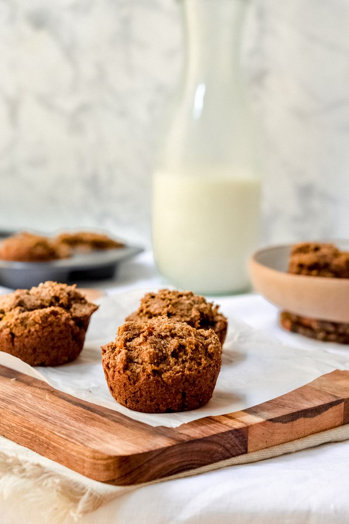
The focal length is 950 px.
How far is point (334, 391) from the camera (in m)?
0.586
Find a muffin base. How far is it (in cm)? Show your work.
Location: (162, 390)
Edges: (109, 389), (213, 390)
Span in the image = √((213 - 109)² + (390 - 389)²) = 104 px
True span ≈ 6.0 cm
Depth = focal length · true span / span in the image = 950 · 6.0 / 104 = 54.8 cm
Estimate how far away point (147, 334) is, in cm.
57.5
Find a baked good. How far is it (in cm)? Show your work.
Location: (162, 366)
Edges: (102, 366), (220, 364)
Span in the image = √((220 - 102)² + (366 - 364)²) = 118 px
True span ≈ 6.9 cm
Depth = focal length · true span / span in the image = 950 · 6.9 / 118 = 55.6 cm
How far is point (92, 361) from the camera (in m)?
0.646
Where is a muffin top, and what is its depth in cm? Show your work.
Location: (162, 349)
Edges: (102, 349), (221, 349)
Span in the image = 221 - 102 = 119 px
True span ≈ 7.1 cm
Depth = focal length · true span / span in the image = 950 · 7.1 / 119 = 56.7 cm
